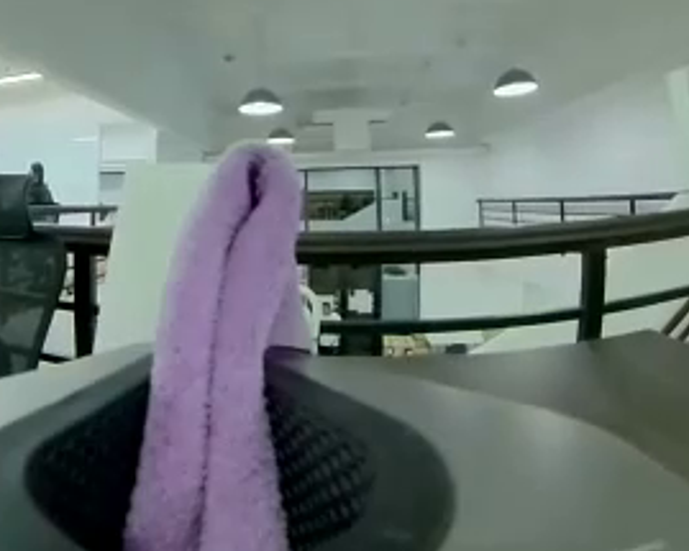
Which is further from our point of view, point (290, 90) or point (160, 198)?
point (290, 90)

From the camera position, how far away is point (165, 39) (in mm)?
3433

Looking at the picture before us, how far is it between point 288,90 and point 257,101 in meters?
1.850

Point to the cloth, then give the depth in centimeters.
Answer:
[216, 375], 8.6 centimeters

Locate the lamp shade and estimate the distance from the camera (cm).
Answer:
(144, 249), 26.3 cm

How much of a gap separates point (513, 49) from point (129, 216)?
233.30 inches

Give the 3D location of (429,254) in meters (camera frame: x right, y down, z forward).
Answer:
(0.204, -0.045, 0.983)

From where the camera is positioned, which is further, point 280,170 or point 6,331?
point 6,331

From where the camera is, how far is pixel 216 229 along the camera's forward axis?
3.67 inches

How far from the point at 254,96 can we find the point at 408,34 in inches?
84.18

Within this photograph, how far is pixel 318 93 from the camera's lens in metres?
5.655

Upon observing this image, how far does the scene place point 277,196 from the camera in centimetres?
10.1

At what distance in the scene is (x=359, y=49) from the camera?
14.842 feet

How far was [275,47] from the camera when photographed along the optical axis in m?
4.143

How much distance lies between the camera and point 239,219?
0.316ft

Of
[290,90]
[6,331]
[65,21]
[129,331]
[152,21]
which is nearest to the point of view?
[129,331]

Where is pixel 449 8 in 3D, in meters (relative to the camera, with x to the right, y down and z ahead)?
(1.393, -2.859, 3.828)

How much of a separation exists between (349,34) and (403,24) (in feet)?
2.166

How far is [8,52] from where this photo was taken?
65.43 inches
